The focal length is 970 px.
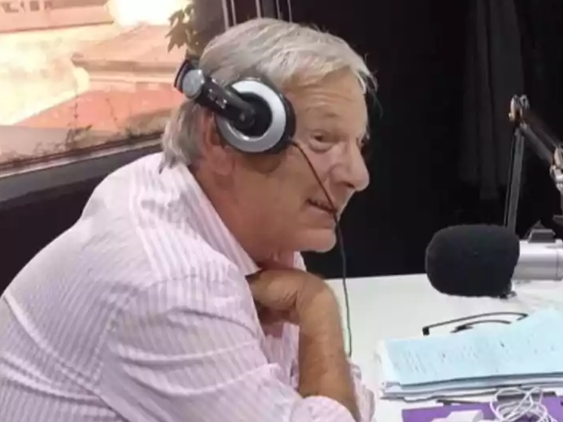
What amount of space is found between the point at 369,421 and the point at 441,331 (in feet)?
1.43

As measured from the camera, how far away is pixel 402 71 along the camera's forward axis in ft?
10.4

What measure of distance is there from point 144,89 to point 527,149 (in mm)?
1224

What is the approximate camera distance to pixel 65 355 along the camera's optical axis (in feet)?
3.35

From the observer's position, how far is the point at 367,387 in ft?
4.77

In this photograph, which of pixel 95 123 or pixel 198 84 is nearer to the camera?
pixel 198 84

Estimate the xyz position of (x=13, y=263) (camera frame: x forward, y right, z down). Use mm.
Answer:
(1924, -527, 103)

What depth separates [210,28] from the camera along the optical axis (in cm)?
264

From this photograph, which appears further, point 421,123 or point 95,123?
point 421,123

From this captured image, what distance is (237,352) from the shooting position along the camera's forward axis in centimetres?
99

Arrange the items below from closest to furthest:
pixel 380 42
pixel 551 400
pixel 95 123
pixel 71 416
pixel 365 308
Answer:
pixel 71 416
pixel 551 400
pixel 365 308
pixel 95 123
pixel 380 42

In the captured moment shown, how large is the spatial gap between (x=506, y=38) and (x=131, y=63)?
1.26 m

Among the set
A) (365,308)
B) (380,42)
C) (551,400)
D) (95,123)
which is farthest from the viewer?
(380,42)

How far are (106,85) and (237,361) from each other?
1.50 m

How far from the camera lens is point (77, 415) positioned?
3.32 ft

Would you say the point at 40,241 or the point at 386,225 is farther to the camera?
the point at 386,225

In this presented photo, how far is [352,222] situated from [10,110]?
1.30 meters

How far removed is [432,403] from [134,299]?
601 mm

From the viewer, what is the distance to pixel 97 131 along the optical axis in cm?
234

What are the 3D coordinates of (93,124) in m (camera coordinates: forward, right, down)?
(2.34, -0.45, -0.21)

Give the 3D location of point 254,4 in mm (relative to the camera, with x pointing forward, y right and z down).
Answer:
(2685, -73, -573)

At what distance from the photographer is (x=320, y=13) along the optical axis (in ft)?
9.54

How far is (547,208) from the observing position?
3.47 meters
